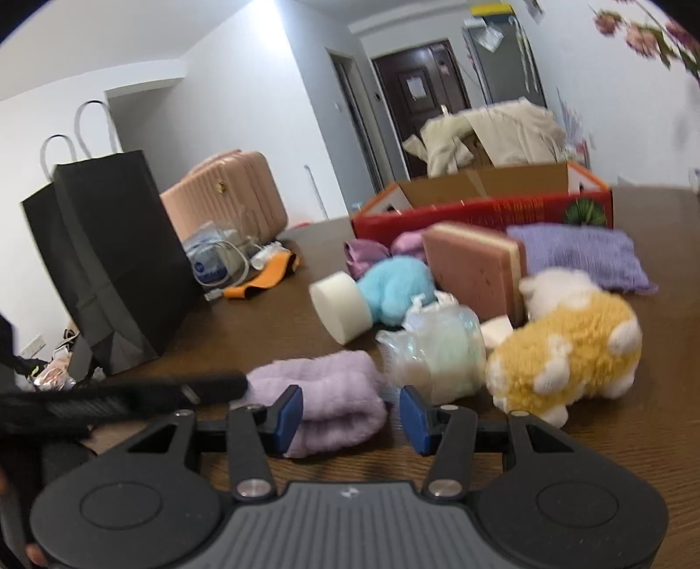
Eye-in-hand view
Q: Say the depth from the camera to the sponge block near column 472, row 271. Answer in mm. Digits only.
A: 257
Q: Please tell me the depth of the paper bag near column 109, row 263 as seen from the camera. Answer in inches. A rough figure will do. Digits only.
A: 14
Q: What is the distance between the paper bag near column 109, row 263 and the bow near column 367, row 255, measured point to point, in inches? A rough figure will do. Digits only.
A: 14
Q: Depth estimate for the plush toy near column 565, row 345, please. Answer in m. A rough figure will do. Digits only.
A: 0.14
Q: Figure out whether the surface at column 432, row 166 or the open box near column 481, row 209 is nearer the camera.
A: open box near column 481, row 209
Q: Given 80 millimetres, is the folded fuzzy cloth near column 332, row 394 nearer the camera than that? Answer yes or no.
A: no
